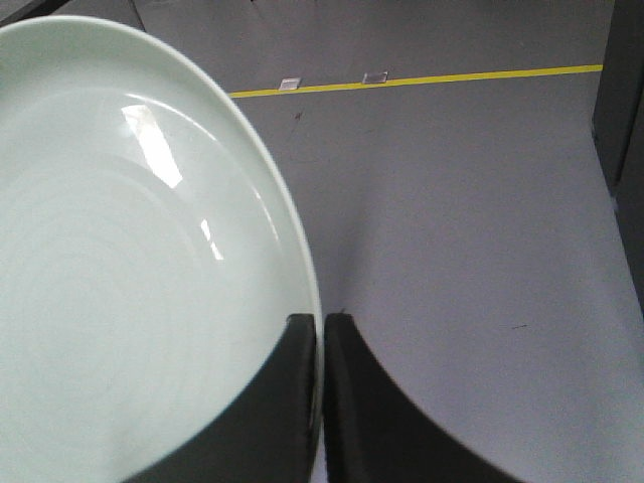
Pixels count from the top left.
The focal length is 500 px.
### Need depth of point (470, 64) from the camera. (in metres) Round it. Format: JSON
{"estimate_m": 2.3}

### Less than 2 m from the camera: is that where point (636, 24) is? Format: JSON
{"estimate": true}

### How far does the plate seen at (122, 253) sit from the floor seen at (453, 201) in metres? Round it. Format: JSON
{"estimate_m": 1.6}

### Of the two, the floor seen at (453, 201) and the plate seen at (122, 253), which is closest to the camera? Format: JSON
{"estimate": "plate"}

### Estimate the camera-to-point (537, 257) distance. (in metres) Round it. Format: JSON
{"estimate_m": 1.4}

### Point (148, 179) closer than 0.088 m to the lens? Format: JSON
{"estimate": false}

